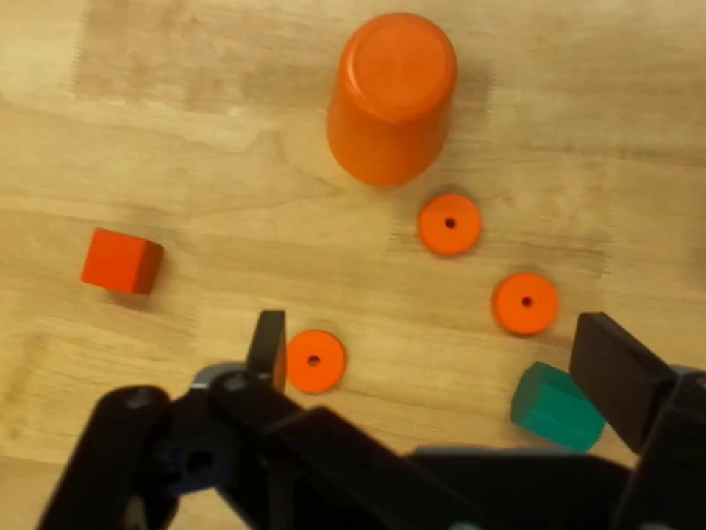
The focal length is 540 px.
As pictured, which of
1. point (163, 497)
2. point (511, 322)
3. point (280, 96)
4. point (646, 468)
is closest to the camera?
point (646, 468)

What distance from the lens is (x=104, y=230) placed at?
0.31 metres

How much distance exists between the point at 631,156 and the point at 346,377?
223 millimetres

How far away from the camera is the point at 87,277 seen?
305mm

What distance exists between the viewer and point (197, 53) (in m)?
0.35

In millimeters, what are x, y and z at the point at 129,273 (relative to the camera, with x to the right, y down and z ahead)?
(-129, 5, 305)

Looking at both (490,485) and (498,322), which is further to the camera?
(498,322)

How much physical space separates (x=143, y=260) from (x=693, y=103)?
35.0 cm

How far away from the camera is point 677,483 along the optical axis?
0.08 metres

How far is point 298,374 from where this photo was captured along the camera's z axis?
1.044ft

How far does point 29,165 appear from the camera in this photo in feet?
1.13

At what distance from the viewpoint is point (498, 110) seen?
345 millimetres

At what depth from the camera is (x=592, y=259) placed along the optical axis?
13.23 inches

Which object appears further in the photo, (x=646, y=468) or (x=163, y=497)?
(x=163, y=497)

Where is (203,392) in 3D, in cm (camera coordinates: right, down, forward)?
(-3.3, 2.8, 11.6)

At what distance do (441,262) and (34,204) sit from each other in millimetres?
263

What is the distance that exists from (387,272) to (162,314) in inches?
5.63

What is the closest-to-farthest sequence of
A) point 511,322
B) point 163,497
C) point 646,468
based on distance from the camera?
point 646,468 → point 163,497 → point 511,322

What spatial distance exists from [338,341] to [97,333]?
151mm

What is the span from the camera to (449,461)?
0.311 ft

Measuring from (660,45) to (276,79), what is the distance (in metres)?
0.24

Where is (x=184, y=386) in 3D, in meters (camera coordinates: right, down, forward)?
(-0.104, 0.075, 0.327)
